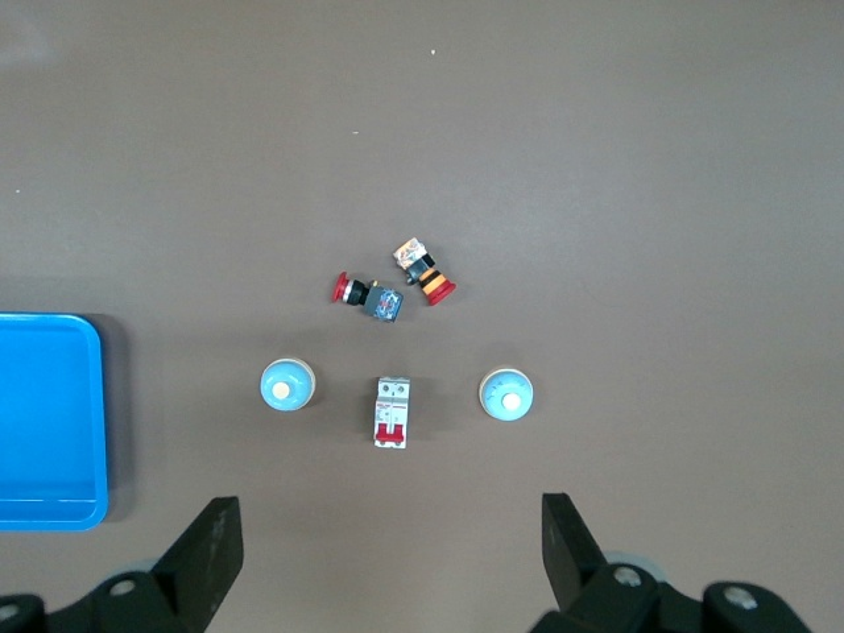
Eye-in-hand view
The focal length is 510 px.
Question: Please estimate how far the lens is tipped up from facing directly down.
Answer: about 6 deg

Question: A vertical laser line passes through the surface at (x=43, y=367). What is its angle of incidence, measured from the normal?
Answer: about 1 deg

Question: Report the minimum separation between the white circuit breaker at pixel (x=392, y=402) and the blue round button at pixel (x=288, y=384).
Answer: about 0.08 meters

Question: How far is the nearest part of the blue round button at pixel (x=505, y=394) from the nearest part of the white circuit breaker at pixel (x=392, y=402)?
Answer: about 0.08 meters

